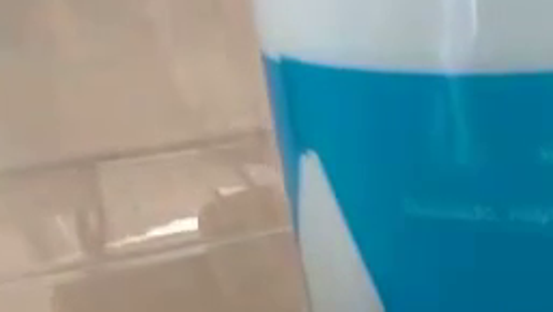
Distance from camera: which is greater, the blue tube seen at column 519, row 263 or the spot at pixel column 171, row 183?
the spot at pixel column 171, row 183

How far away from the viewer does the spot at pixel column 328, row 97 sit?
about 2.5 inches

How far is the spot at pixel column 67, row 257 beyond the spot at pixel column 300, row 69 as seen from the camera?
about 4.5 inches

